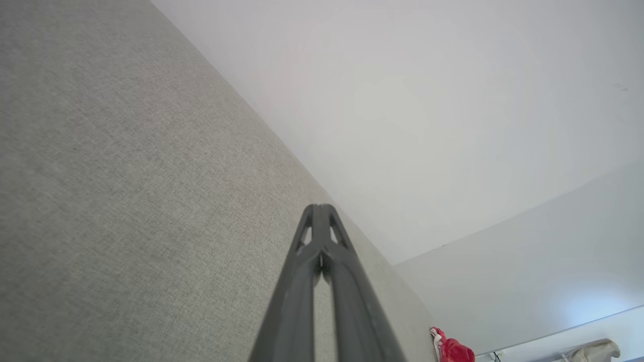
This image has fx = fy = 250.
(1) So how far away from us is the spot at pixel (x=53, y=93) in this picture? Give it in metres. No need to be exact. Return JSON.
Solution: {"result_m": 0.16}
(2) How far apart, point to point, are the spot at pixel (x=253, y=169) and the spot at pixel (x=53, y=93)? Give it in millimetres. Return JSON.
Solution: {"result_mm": 182}
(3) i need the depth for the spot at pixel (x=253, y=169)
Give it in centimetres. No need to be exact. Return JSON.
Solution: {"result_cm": 30}
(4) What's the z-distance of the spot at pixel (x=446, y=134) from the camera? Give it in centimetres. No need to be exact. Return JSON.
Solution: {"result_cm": 60}
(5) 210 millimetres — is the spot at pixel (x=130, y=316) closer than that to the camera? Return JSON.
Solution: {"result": true}
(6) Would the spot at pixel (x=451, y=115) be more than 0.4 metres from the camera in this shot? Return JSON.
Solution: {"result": true}
